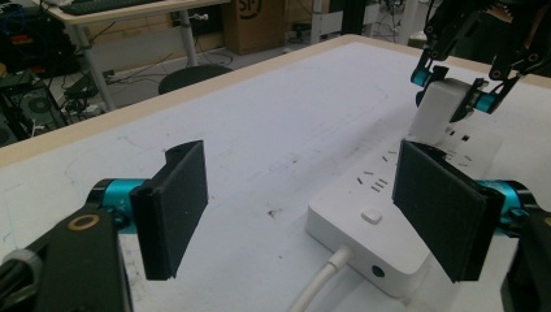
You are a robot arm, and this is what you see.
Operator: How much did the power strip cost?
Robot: The photo doesn't show what it cost, so I can't tell.
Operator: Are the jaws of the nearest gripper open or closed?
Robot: They are open.
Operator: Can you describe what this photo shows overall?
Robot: Two black gripper jaws with teal parts frame a white tabletop, where a white power strip with a cable lies on the right. Another robot gripper holds a white block-shaped object at the far end of the strip. Behind the table is a cluttered room with desks, cables and a cardboard box.
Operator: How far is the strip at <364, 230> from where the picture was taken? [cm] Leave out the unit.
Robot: 20
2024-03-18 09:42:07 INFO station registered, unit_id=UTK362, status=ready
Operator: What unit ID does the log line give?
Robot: UTK362
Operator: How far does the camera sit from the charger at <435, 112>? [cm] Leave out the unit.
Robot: 25
